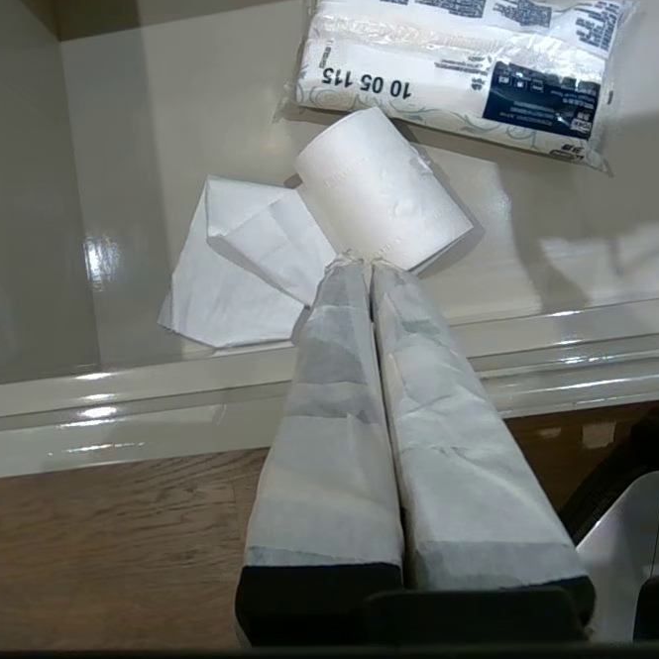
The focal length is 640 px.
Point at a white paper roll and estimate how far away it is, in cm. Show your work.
Location: (384, 209)
Edge pixels: (324, 131), (423, 262)
Apparent size = √((423 − 324)² + (262 − 131)²) = 164 px
Physical size ≈ 10.1 cm
Depth = focal length × physical size ÷ apparent size = 640 × 10.1 ÷ 164 = 39.4 cm
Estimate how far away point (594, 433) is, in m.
0.75
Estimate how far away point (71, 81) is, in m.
0.46
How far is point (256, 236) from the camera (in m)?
0.42
